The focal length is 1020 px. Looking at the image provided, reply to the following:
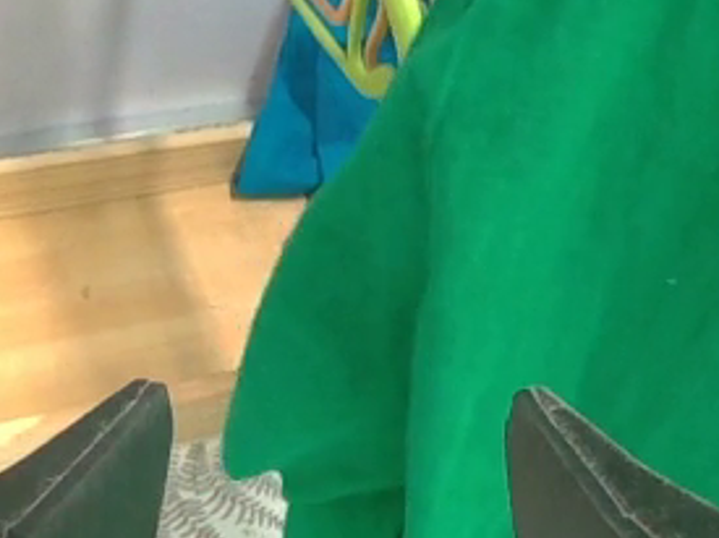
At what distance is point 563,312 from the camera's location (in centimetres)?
26.5

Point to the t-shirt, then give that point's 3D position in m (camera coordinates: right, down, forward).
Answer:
(686, 163), at (0.076, -0.025, 0.237)

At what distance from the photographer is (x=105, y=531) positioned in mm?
114

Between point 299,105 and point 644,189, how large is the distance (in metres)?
0.593

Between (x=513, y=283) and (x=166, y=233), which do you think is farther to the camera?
(x=166, y=233)

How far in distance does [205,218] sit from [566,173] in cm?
58.1

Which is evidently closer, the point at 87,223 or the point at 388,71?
the point at 388,71

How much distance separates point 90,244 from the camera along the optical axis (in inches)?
30.03

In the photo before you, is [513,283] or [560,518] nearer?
[560,518]

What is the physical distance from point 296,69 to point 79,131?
20.4 cm

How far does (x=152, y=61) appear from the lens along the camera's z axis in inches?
33.50

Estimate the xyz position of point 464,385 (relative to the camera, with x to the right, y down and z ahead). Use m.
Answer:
(0.028, 0.031, 0.272)

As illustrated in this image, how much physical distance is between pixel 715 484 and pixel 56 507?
0.761 ft

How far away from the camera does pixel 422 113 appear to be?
0.243 meters

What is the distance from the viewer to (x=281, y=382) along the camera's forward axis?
12.36 inches

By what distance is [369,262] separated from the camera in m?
0.280

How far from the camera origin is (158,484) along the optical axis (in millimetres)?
145

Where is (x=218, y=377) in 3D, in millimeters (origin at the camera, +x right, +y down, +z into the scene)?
(-91, 70, 653)
